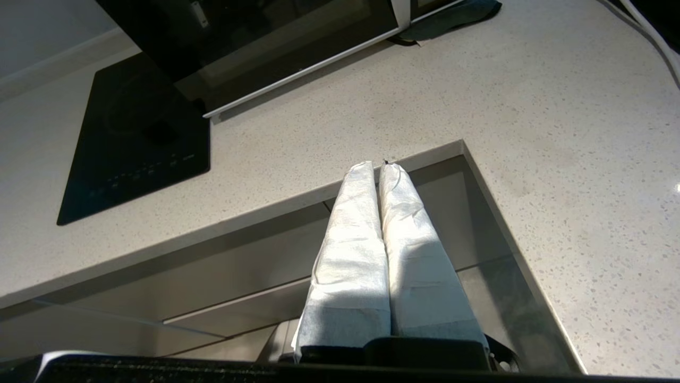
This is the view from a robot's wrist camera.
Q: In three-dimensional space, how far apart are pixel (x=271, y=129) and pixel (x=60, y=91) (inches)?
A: 27.1 in
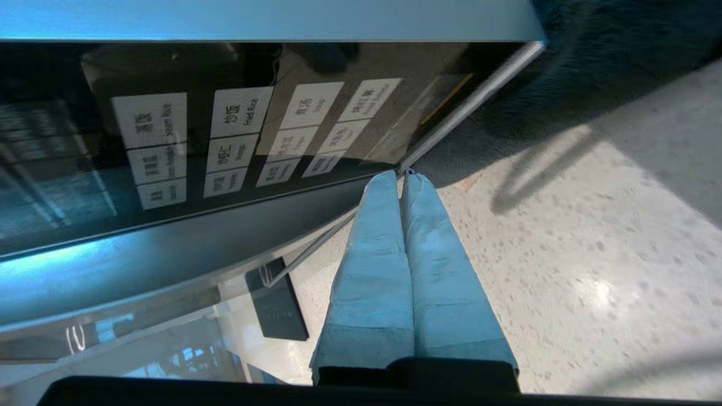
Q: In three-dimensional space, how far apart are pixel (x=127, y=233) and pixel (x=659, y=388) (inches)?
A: 8.6 in
